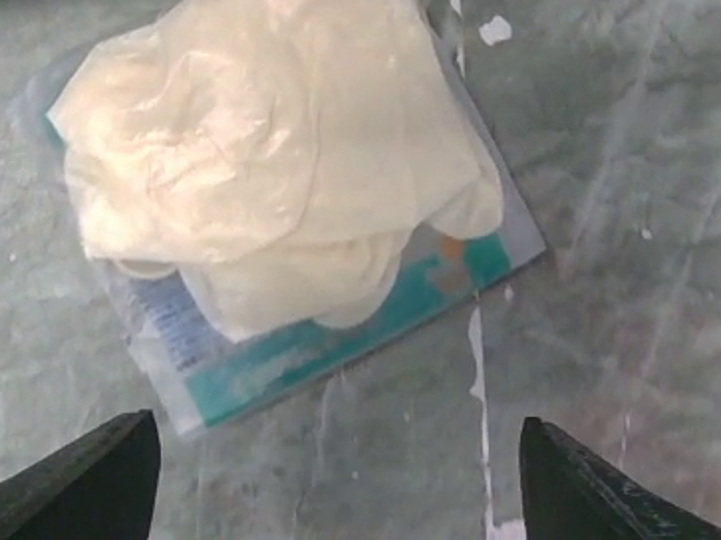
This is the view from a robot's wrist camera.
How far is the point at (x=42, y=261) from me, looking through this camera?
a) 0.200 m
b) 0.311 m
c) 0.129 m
a)

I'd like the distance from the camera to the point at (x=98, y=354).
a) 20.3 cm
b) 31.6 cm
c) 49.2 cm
a)

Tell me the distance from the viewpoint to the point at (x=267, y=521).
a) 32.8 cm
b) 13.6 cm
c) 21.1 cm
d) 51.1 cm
c)

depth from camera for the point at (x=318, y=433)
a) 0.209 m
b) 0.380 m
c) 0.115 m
a)

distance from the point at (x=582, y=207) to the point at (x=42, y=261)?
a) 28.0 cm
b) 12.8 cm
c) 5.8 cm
b)

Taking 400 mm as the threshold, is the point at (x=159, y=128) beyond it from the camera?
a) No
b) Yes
a)

